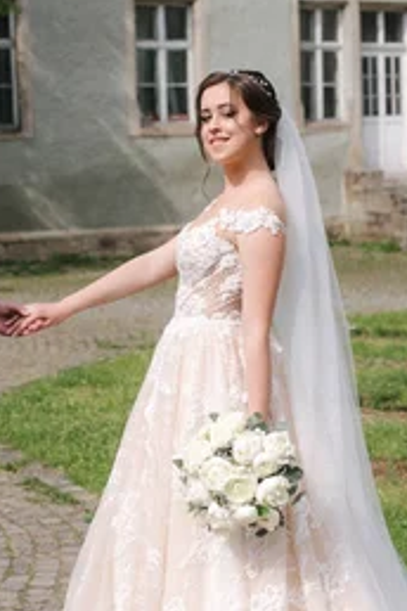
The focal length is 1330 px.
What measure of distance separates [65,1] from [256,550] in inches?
650

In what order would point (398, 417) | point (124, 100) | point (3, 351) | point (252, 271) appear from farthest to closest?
point (124, 100)
point (3, 351)
point (398, 417)
point (252, 271)

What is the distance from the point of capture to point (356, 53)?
850 inches

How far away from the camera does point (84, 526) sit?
654cm

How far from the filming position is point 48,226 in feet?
63.3

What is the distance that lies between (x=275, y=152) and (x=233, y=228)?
33 centimetres

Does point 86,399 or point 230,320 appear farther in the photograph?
point 86,399

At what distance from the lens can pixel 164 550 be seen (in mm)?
3872

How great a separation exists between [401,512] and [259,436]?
3053 mm

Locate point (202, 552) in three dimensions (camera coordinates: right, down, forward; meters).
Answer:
(0.00, 0.70, 3.79)

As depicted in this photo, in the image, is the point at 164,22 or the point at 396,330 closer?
the point at 396,330

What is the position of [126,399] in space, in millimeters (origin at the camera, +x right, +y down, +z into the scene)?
(-529, 641, 9151)

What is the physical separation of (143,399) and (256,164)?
2.58ft

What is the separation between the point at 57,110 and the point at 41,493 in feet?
42.2

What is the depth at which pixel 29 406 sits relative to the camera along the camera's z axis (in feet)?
29.9

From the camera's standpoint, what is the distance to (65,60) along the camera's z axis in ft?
63.4

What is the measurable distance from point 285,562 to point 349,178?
18186 mm

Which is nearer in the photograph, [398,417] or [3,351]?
[398,417]

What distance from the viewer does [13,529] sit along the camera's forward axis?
649 cm

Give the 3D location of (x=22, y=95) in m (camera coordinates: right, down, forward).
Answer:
(-2.61, -3.02, 19.06)

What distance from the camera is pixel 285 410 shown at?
12.8 ft

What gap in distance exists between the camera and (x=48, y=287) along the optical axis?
16.3 m

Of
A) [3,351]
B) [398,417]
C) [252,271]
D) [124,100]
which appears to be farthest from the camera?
[124,100]
